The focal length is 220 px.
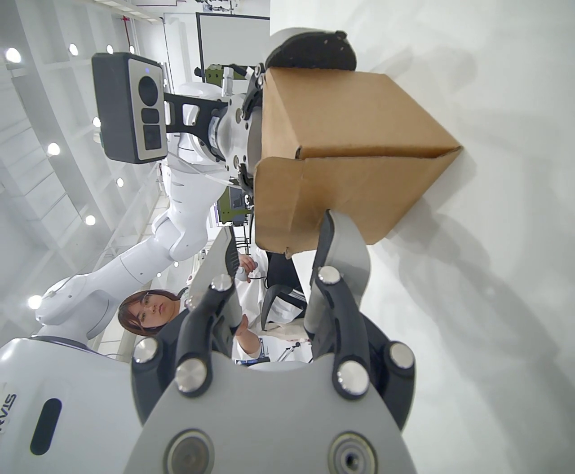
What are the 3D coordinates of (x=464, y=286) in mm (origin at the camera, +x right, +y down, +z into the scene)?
(89, 30, 101)

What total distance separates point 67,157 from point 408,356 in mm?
5872

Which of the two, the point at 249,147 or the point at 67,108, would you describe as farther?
the point at 67,108

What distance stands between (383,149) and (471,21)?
6.8 centimetres

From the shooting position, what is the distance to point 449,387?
0.111m

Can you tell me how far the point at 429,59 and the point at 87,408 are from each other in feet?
1.792

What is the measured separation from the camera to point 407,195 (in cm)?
11.8

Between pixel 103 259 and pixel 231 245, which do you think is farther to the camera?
pixel 103 259

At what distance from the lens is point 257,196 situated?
105mm

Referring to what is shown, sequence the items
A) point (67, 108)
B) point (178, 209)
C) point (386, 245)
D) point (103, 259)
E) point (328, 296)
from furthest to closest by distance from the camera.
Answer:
point (103, 259) > point (67, 108) > point (178, 209) > point (386, 245) > point (328, 296)

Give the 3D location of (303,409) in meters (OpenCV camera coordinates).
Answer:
(0.005, 0.048, 0.052)

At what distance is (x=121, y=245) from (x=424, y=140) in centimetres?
624.2

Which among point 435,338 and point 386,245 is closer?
point 435,338

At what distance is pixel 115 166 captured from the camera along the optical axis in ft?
16.361

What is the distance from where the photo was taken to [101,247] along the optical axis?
4.601 meters

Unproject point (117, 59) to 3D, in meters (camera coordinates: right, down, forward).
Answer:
(-0.095, -0.094, 0.112)

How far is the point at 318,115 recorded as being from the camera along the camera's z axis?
0.321ft

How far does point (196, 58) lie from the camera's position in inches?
190.63

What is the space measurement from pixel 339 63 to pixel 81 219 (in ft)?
19.692

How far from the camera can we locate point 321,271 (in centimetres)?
8.5

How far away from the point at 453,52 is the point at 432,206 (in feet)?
0.244

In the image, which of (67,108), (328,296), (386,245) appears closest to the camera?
(328,296)

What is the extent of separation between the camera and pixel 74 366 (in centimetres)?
30.7
